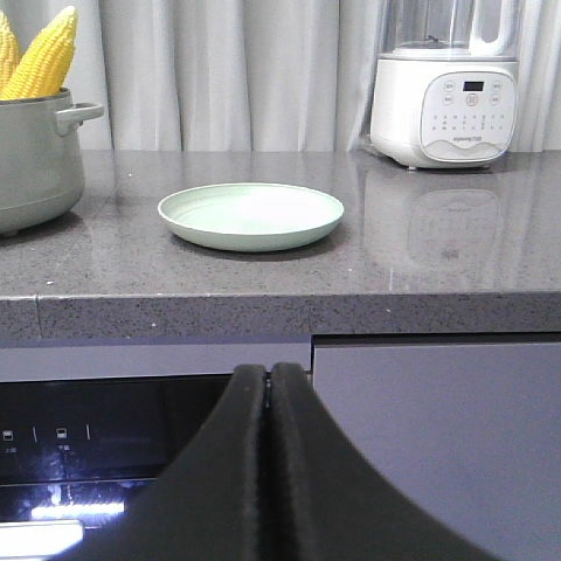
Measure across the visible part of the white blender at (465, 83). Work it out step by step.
Actual size ~ 21.6 cm
Opposite edges: (376, 80), (516, 85)
Size in pixels = sqrt((516 - 376)**2 + (85 - 80)**2) = 140 px
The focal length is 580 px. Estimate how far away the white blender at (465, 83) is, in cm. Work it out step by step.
Depth = focal length * actual size / size in pixels = 580 * 21.6 / 140 = 89.5 cm
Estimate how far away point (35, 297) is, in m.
0.473
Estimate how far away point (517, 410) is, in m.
0.562
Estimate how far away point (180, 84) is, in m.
1.045
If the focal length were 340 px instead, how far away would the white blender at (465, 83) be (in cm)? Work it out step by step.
Depth = focal length * actual size / size in pixels = 340 * 21.6 / 140 = 52.5 cm
